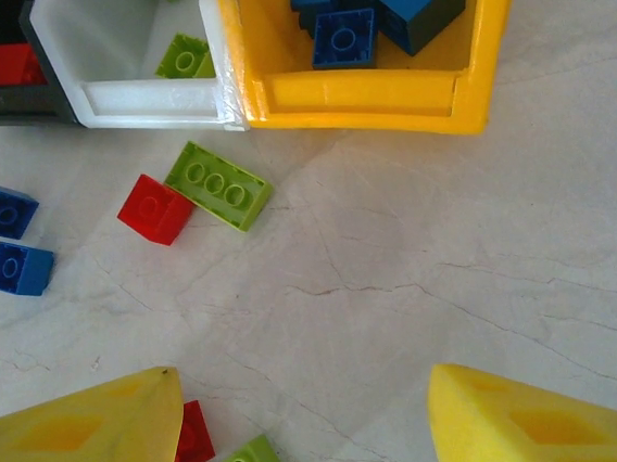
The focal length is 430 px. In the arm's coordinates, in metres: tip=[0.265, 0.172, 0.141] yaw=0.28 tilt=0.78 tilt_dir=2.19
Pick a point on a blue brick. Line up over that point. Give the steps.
Blue brick: pixel (0, 212)
Going straight down, the gripper lands at: (383, 361)
Offset right in the image ~ -0.254 m
Offset up in the image ~ 0.099 m
Image right, in the arm's axes = (cos(yaw), sin(yaw)) = (cos(0.28), sin(0.28)) = (0.961, 0.276)
Image up, in the arm's axes = (-sin(yaw), cos(yaw)) = (-0.276, 0.961)
Move = offset right * image right + offset up * image up = -0.254 * (0.961, 0.276) + 0.099 * (-0.276, 0.961) = (-0.271, 0.025) m
New position = tip + move = (0.265, 0.172) + (-0.271, 0.025) = (-0.006, 0.197) m
Distance to move = sqrt((-0.271)**2 + 0.025**2) = 0.272 m
Lined up to begin with (within 0.02 m)? 0.272 >= 0.02, so no
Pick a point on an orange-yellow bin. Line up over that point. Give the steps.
Orange-yellow bin: pixel (437, 90)
Going straight down, the gripper lands at: (383, 361)
Offset right in the image ~ 0.037 m
Offset up in the image ~ 0.117 m
Image right, in the arm's axes = (cos(yaw), sin(yaw)) = (cos(0.28), sin(0.28)) = (0.961, 0.276)
Image up, in the arm's axes = (-sin(yaw), cos(yaw)) = (-0.276, 0.961)
Move = offset right * image right + offset up * image up = 0.037 * (0.961, 0.276) + 0.117 * (-0.276, 0.961) = (0.003, 0.123) m
New position = tip + move = (0.265, 0.172) + (0.003, 0.123) = (0.268, 0.295) m
Distance to move = sqrt(0.003**2 + 0.123**2) = 0.123 m
Lined up to begin with (within 0.02 m)? 0.123 >= 0.02, so no
